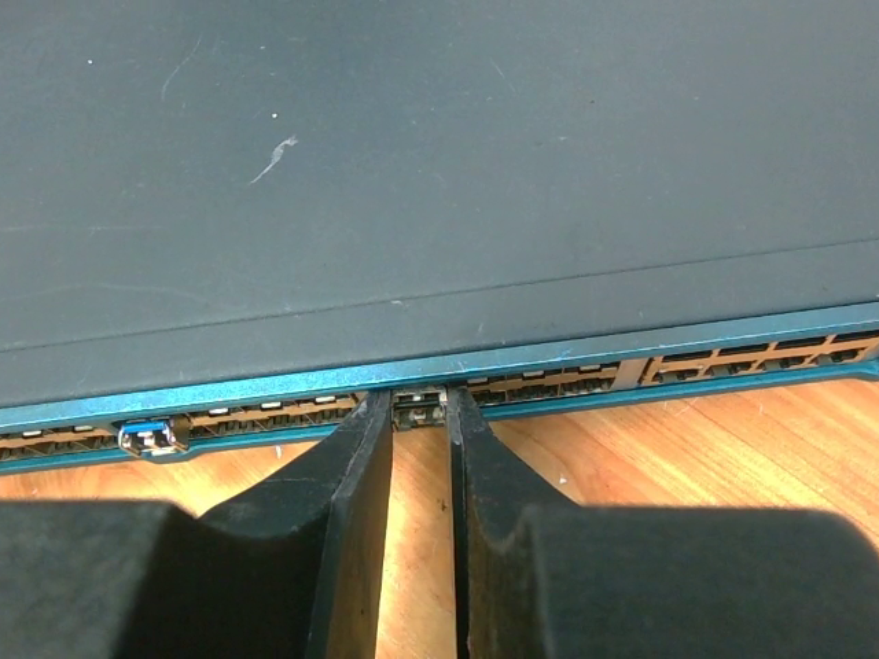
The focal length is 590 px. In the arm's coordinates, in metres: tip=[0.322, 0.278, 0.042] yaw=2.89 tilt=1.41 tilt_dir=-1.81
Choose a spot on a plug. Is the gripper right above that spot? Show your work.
Plug: at (419, 407)
Where the gripper would land: (420, 403)
Offset right in the image ≈ -0.001 m
Offset up in the image ≈ 0.002 m
Image right, in the arm's axes = (cos(yaw), sin(yaw)) = (cos(2.89), sin(2.89)) = (-0.969, 0.249)
Image up, in the arm's axes = (-sin(yaw), cos(yaw)) = (-0.249, -0.969)
Move = offset right * image right + offset up * image up = -0.001 * (-0.969, 0.249) + 0.002 * (-0.249, -0.969) = (0.000, -0.002) m
New position = tip + move = (0.322, 0.278) + (0.000, -0.002) = (0.322, 0.276) m
Length of the move = sqrt(0.000^2 + (-0.002)^2) = 0.002 m
Lined up (within 0.02 m)? 0.002 < 0.02, so yes
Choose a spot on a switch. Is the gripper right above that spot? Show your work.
Switch: at (416, 179)
Where the gripper would land: (420, 403)
Offset right in the image ≈ -0.001 m
Offset up in the image ≈ 0.059 m
Image right, in the arm's axes = (cos(yaw), sin(yaw)) = (cos(2.89), sin(2.89)) = (-0.969, 0.249)
Image up, in the arm's axes = (-sin(yaw), cos(yaw)) = (-0.249, -0.969)
Move = offset right * image right + offset up * image up = -0.001 * (-0.969, 0.249) + 0.059 * (-0.249, -0.969) = (-0.014, -0.057) m
New position = tip + move = (0.322, 0.278) + (-0.014, -0.057) = (0.308, 0.221) m
Length of the move = sqrt((-0.014)^2 + (-0.057)^2) = 0.059 m
Lined up (within 0.02 m)? 0.059 >= 0.02, so no
